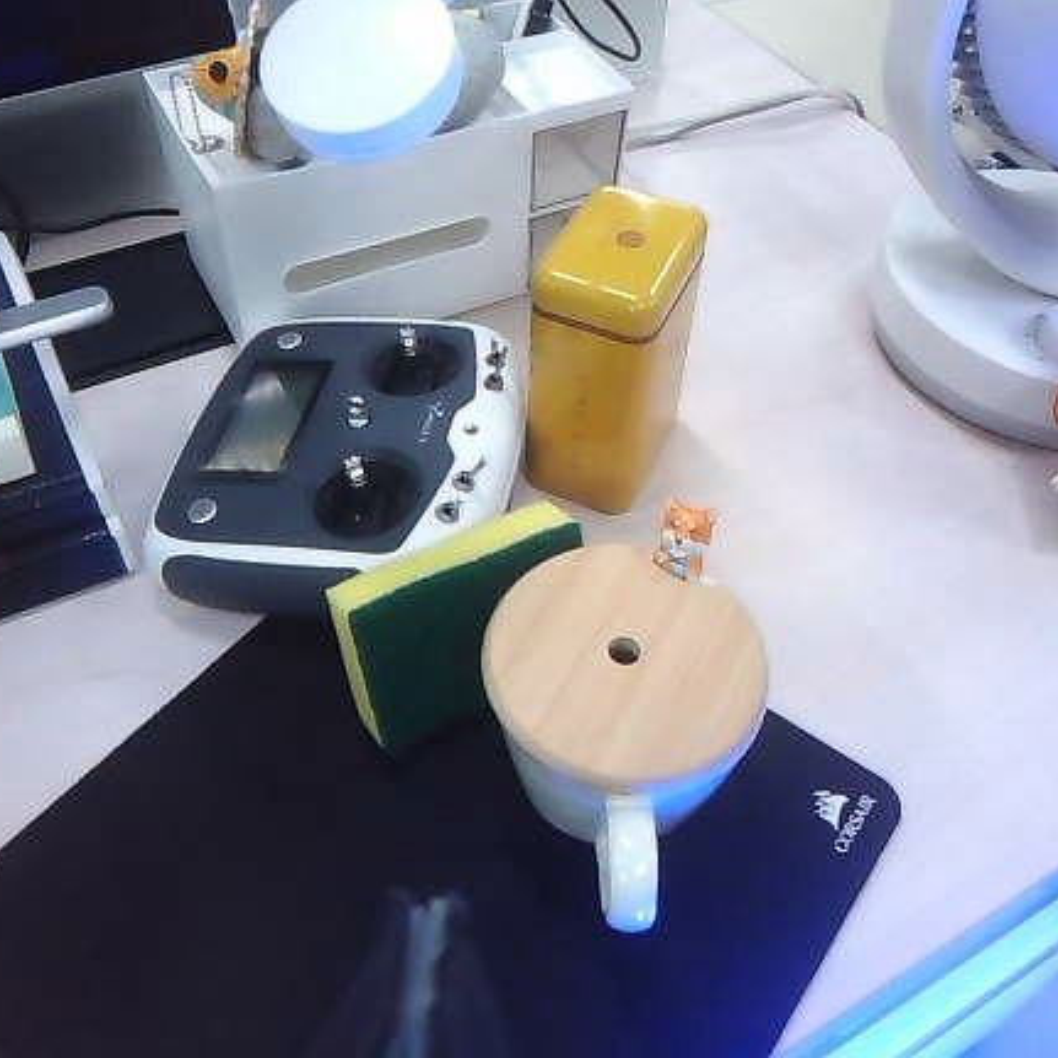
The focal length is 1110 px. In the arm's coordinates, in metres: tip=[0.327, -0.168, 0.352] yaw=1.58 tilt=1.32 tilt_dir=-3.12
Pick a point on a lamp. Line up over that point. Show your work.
Lamp: at (393, 65)
Where the gripper would land: below the picture
Gap right in the picture: about -0.043 m
Gap up in the picture: about 0.313 m
Picture right, in the arm's axes = (cos(yaw), sin(yaw)) = (cos(1.58), sin(1.58)) = (-0.009, 1.000)
Picture up, in the arm's axes = (-sin(yaw), cos(yaw)) = (-1.000, -0.009)
Move = gap right * picture right + gap up * picture up = -0.043 * (-0.009, 1.000) + 0.313 * (-1.000, -0.009) = (-0.313, -0.046) m
New position = tip + move = (0.327, -0.168) + (-0.313, -0.046) = (0.014, -0.214) m
Distance to move = sqrt((-0.313)^2 + (-0.046)^2) = 0.316 m
Lined up before moving (within 0.02 m)? 0.316 >= 0.02, so no
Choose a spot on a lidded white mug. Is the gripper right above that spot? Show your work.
Lidded white mug: at (624, 676)
Where the gripper would land: below the picture
Gap right in the picture: about 0.035 m
Gap up in the picture: about 0.197 m
Picture right, in the arm's axes = (cos(yaw), sin(yaw)) = (cos(1.58), sin(1.58)) = (-0.009, 1.000)
Picture up, in the arm's axes = (-sin(yaw), cos(yaw)) = (-1.000, -0.009)
Move = gap right * picture right + gap up * picture up = 0.035 * (-0.009, 1.000) + 0.197 * (-1.000, -0.009) = (-0.197, 0.033) m
New position = tip + move = (0.327, -0.168) + (-0.197, 0.033) = (0.130, -0.135) m
Distance to move = sqrt((-0.197)^2 + 0.033^2) = 0.200 m
Lined up (within 0.02 m)? 0.200 >= 0.02, so no
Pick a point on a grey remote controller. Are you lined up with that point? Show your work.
Grey remote controller: at (344, 457)
Where the gripper would land: below the picture
Gap right in the picture: about -0.087 m
Gap up in the picture: about 0.328 m
Picture right, in the arm's axes = (cos(yaw), sin(yaw)) = (cos(1.58), sin(1.58)) = (-0.009, 1.000)
Picture up, in the arm's axes = (-sin(yaw), cos(yaw)) = (-1.000, -0.009)
Move = gap right * picture right + gap up * picture up = -0.087 * (-0.009, 1.000) + 0.328 * (-1.000, -0.009) = (-0.327, -0.090) m
New position = tip + move = (0.327, -0.168) + (-0.327, -0.090) = (0.000, -0.258) m
Distance to move = sqrt((-0.327)^2 + (-0.090)^2) = 0.339 m
Lined up (within 0.02 m)? 0.339 >= 0.02, so no
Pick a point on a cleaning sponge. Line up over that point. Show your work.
Cleaning sponge: at (452, 619)
Where the gripper would land: below the picture
Gap right in the picture: about -0.032 m
Gap up in the picture: about 0.239 m
Picture right, in the arm's axes = (cos(yaw), sin(yaw)) = (cos(1.58), sin(1.58)) = (-0.009, 1.000)
Picture up, in the arm's axes = (-sin(yaw), cos(yaw)) = (-1.000, -0.009)
Move = gap right * picture right + gap up * picture up = -0.032 * (-0.009, 1.000) + 0.239 * (-1.000, -0.009) = (-0.239, -0.034) m
New position = tip + move = (0.327, -0.168) + (-0.239, -0.034) = (0.088, -0.202) m
Distance to move = sqrt((-0.239)^2 + (-0.034)^2) = 0.241 m
Lined up before moving (within 0.02 m)? 0.241 >= 0.02, so no
